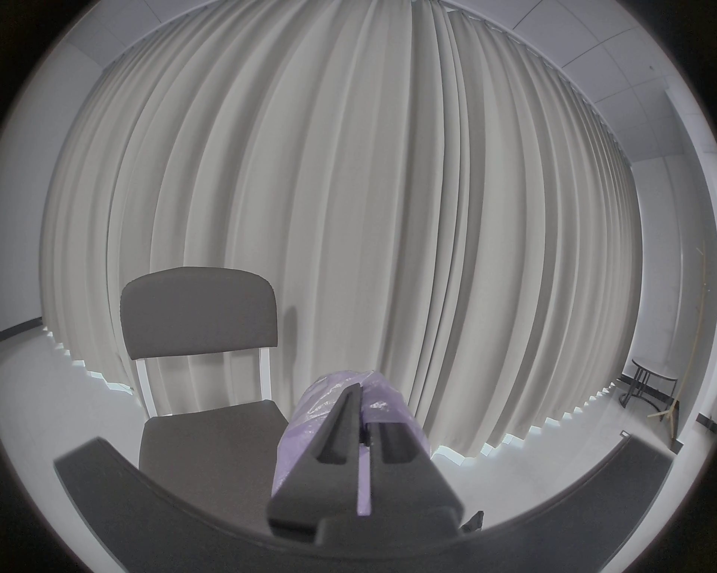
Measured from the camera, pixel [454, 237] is 549mm away.
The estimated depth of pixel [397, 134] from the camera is 514mm.
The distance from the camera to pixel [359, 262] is 597mm.
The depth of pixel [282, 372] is 658mm.
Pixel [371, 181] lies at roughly 572mm from the camera.
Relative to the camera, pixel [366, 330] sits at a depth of 578mm.
